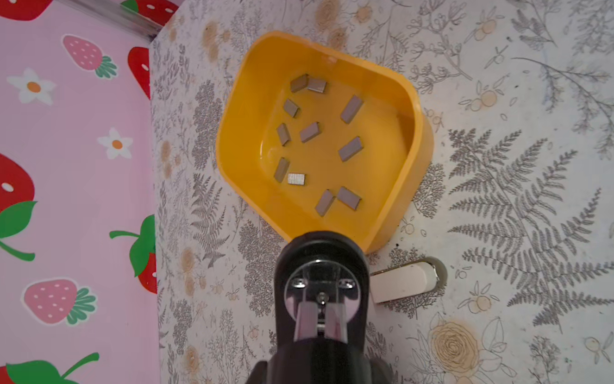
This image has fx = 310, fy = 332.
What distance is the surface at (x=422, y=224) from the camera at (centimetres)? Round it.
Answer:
28 centimetres
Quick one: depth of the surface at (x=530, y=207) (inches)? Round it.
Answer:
9 inches
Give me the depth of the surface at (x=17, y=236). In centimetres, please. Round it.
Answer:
50 centimetres
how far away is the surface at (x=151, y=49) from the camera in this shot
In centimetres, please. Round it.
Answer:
71 centimetres
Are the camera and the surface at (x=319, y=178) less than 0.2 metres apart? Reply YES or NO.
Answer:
NO
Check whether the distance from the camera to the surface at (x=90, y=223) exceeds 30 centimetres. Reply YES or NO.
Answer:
YES
